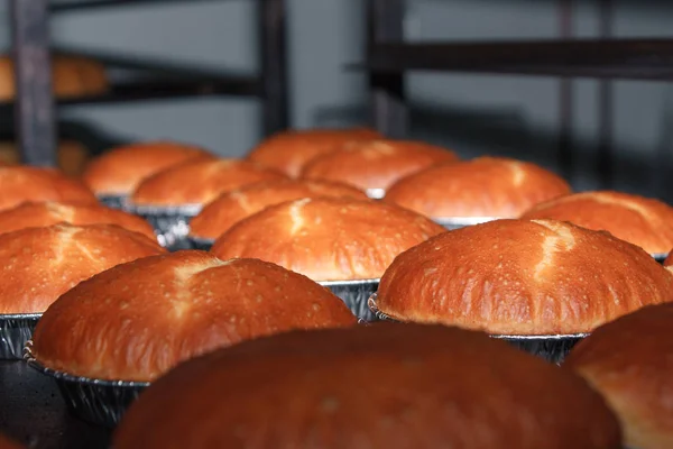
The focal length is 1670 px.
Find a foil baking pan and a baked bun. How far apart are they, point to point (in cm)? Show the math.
Foil baking pan: pixel (522, 342), depth ≈ 107.1 cm
Baked bun: pixel (176, 314), depth ≈ 100.8 cm
Gap in the image plane ≈ 21.7 cm
Depth gap = 107.1 − 100.8 = 6.3 cm
Total distance = √(gap in the image plane² + depth gap²) = √(21.7² + 6.3²) = 22.6 cm
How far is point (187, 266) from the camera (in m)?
1.08
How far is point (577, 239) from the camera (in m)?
1.16
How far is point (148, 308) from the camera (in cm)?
101.8
